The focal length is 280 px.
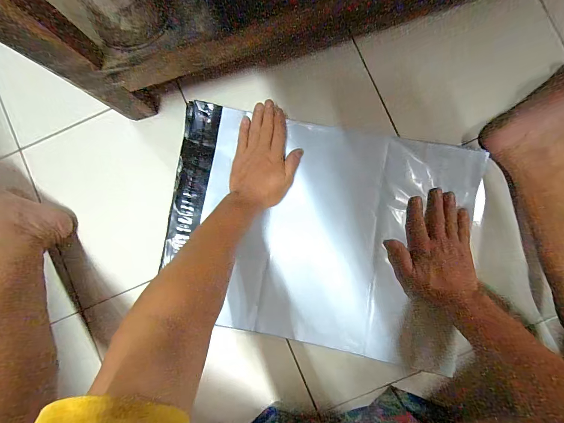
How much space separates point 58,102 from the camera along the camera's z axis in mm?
658

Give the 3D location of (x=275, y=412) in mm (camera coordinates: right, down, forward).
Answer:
(-10, 312, 431)

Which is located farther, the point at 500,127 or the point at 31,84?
the point at 31,84

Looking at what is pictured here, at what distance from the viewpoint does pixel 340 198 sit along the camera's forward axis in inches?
17.37

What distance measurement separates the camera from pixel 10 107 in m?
0.541

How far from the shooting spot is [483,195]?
0.430m

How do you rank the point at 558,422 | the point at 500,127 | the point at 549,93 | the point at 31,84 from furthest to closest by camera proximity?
1. the point at 31,84
2. the point at 500,127
3. the point at 549,93
4. the point at 558,422

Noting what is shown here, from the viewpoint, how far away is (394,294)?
16.92 inches

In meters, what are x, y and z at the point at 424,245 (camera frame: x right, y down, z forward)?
(0.216, 0.052, 0.421)

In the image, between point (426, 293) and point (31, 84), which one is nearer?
point (426, 293)

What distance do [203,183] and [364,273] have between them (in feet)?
0.956

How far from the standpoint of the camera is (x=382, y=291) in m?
0.433

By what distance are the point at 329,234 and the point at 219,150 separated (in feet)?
0.723

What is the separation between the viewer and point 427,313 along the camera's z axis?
41.5cm

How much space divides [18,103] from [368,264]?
0.740 metres

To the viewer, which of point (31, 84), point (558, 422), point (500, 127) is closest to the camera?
point (558, 422)

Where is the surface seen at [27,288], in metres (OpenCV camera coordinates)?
(-0.336, 0.101, 0.368)

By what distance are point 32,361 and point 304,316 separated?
36.9 cm

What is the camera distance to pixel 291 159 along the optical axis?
0.431 meters

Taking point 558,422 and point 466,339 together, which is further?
point 466,339

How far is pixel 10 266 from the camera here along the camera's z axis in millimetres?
356

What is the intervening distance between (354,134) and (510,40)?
0.289 m

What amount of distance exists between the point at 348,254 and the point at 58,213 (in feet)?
1.586
